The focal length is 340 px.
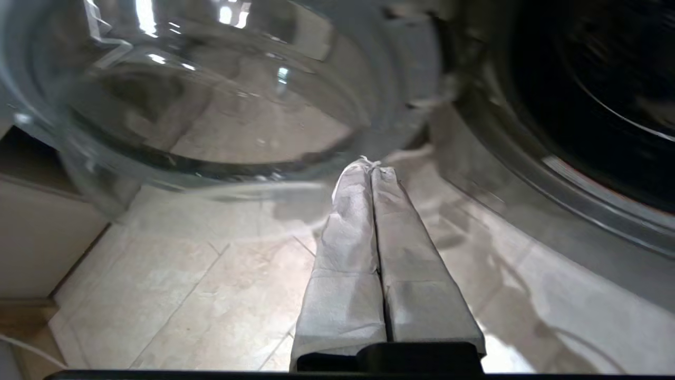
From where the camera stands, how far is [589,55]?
0.50 meters

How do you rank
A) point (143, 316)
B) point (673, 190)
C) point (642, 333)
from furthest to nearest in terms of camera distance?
point (143, 316)
point (642, 333)
point (673, 190)

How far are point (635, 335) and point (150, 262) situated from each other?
1352mm

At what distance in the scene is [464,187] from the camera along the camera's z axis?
829mm

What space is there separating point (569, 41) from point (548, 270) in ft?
1.61

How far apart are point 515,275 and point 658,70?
46.4cm

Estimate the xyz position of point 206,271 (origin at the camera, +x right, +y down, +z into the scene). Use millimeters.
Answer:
(-414, 248, 1095)

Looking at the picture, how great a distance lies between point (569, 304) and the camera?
2.366 ft

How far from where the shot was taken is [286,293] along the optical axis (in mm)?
966

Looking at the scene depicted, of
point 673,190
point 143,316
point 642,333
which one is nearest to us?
point 673,190

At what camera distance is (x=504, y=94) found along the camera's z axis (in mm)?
469

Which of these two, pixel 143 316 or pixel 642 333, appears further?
pixel 143 316

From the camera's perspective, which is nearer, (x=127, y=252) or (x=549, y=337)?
(x=549, y=337)

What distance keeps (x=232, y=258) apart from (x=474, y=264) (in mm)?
701

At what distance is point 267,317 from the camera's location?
96.7 cm

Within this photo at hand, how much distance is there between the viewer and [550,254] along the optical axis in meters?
0.76

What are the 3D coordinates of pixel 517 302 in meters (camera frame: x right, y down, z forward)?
(0.404, 0.242, 0.758)

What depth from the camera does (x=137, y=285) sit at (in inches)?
46.73

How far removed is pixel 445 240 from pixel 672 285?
42.0 centimetres

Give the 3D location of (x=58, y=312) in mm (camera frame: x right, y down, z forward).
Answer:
(-1014, 435, 1243)

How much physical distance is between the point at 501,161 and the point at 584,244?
11.96 inches

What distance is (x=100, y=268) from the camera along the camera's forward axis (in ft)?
4.17

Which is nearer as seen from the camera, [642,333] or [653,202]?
[653,202]
